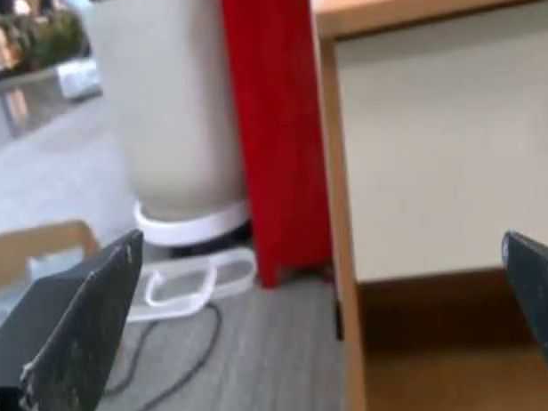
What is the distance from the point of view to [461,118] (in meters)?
0.304

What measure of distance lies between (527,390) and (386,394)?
16.9cm

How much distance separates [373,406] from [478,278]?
10.18 inches

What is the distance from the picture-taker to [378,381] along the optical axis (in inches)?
22.47

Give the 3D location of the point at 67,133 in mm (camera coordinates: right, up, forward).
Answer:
(-1294, 334, 2763)

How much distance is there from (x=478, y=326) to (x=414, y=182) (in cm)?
38.1

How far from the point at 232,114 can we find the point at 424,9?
0.751m

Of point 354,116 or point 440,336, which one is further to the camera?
point 440,336

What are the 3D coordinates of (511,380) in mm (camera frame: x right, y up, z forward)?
(298, -165, 529)

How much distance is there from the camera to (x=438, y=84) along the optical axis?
299mm

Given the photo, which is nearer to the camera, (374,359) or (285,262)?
(374,359)

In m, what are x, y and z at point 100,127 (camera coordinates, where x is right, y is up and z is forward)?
(-1.071, 0.358, 2.723)

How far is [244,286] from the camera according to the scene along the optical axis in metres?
0.957

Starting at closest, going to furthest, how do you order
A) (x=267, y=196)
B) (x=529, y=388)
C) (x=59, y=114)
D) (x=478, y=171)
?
(x=478, y=171) < (x=529, y=388) < (x=267, y=196) < (x=59, y=114)

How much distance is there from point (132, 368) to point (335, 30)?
67.3 cm

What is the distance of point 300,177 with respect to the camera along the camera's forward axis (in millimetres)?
873

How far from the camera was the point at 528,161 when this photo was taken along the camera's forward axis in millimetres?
306

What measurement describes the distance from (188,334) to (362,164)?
620mm

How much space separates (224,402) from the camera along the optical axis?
69.7 cm

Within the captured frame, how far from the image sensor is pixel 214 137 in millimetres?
988

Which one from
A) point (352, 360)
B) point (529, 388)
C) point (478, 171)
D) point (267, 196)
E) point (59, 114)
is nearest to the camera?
point (478, 171)

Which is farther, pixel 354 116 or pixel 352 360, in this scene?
pixel 352 360

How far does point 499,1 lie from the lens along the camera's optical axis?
0.273 m
